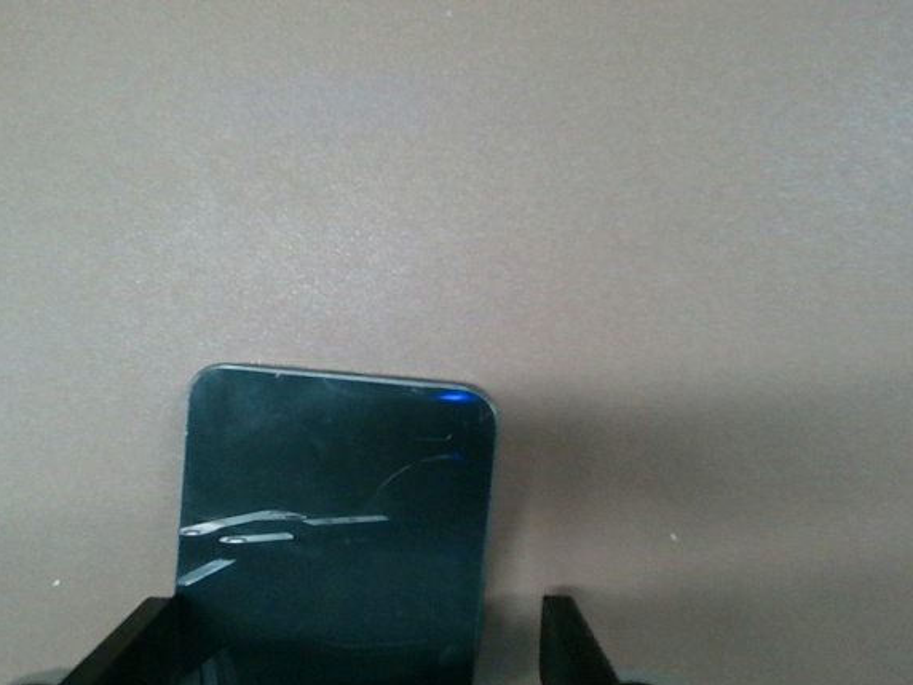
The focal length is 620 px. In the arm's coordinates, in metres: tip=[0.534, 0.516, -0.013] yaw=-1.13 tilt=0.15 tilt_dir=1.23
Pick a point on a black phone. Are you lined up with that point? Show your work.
Black phone: pixel (340, 529)
Going straight down, the gripper lands at: (365, 610)
Gap right in the picture ≈ -0.003 m
Gap up in the picture ≈ 0.027 m
Picture right, in the arm's axes = (cos(yaw), sin(yaw)) = (cos(-1.13), sin(-1.13)) = (0.427, -0.904)
Picture up, in the arm's axes = (-sin(yaw), cos(yaw)) = (0.904, 0.427)
Move = gap right · picture right + gap up · picture up = -0.003 · (0.427, -0.904) + 0.027 · (0.904, 0.427) = (0.023, 0.014) m
Goal = tip + move = (0.534, 0.516) + (0.023, 0.014) = (0.557, 0.530) m
Length of the move = √(0.023² + 0.014²) = 0.027 m
Lined up (within 0.02 m)? 0.027 ≥ 0.02, so no
